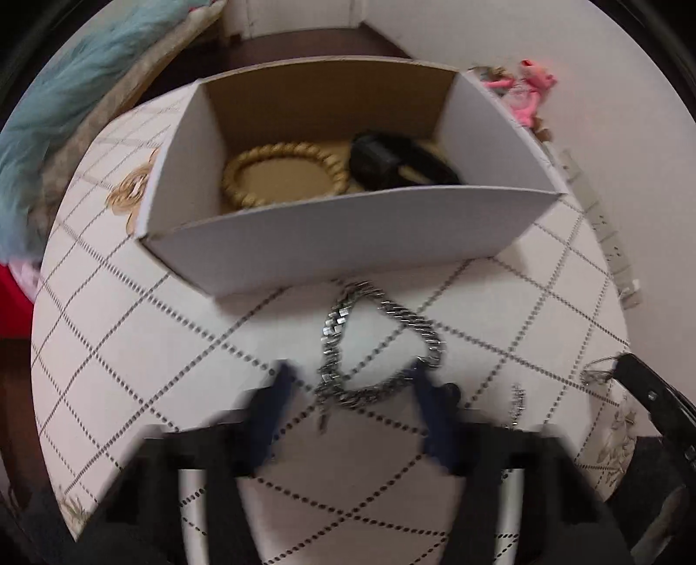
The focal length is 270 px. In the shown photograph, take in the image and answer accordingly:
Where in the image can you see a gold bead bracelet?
[282, 173]

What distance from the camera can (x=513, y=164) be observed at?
115 mm

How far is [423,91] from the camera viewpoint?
14.4 cm

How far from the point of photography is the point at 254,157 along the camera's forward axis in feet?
0.528

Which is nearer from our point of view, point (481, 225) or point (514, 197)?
point (514, 197)

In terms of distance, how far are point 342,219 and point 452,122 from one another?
0.473 ft

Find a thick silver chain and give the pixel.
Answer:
(374, 348)

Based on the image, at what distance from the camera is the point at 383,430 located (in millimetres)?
120

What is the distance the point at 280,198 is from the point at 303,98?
0.236ft

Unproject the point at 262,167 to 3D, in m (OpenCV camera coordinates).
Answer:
(-0.060, -0.088, 0.163)

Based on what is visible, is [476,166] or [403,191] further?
[476,166]

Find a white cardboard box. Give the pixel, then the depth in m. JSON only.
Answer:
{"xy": [348, 234], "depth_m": 0.100}

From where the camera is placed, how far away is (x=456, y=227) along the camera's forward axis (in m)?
0.110

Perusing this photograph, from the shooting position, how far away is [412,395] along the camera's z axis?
127 millimetres

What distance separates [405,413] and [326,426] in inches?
1.58

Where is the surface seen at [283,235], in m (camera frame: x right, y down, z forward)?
(-0.023, -0.021, 0.090)

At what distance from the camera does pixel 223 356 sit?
0.413 ft

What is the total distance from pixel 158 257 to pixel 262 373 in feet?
0.246

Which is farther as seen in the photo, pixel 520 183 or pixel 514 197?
pixel 520 183

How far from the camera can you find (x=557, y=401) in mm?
128
